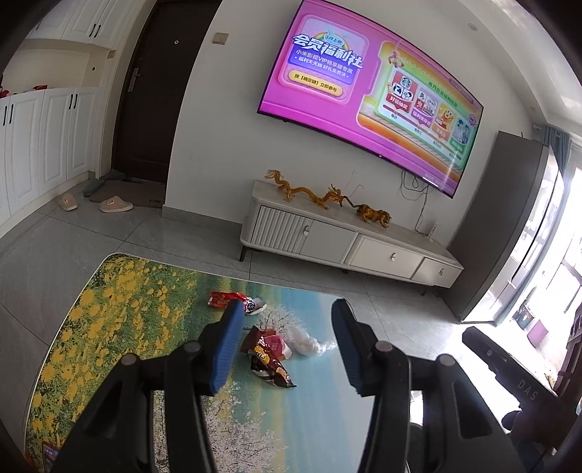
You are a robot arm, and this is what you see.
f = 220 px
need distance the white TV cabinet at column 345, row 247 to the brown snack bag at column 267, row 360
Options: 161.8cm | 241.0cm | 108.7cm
108.7cm
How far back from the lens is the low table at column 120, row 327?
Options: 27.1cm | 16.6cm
27.1cm
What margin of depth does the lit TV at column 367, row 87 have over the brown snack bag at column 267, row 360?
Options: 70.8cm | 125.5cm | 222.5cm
70.8cm
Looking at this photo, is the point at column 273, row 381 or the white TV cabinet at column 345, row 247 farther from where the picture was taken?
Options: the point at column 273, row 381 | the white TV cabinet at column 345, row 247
the white TV cabinet at column 345, row 247
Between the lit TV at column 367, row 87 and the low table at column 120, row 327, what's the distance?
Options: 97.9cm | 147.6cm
147.6cm
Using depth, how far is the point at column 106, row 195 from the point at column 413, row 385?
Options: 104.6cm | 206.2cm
206.2cm
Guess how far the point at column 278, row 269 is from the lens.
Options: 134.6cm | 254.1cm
134.6cm
